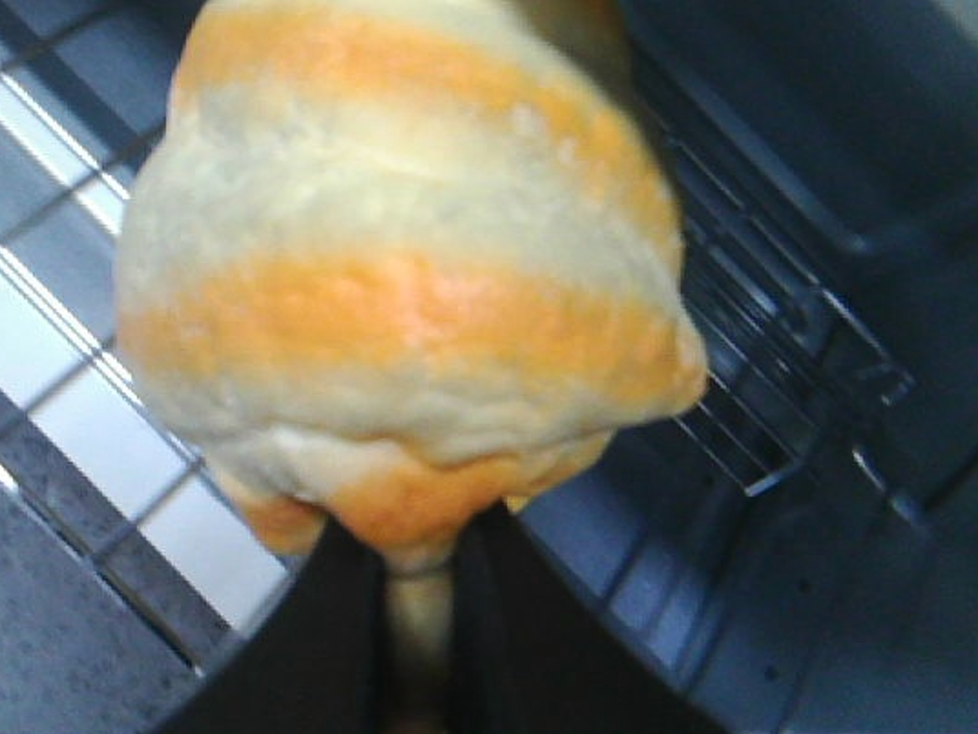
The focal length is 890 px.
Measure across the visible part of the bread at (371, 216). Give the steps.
Physical size ≈ 6.6 cm
Endpoints: (117, 294), (644, 134)
Size in the image = √((644 − 117)² + (294 − 134)²) = 551 px
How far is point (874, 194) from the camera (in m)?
0.286
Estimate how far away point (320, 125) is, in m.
0.097
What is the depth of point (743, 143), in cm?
29.6
